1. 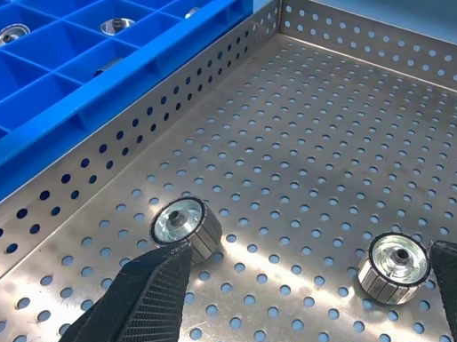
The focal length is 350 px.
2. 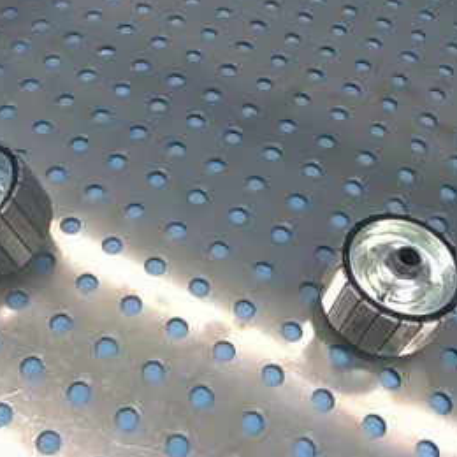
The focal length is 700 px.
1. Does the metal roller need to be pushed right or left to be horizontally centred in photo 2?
Left
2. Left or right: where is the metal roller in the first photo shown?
Right
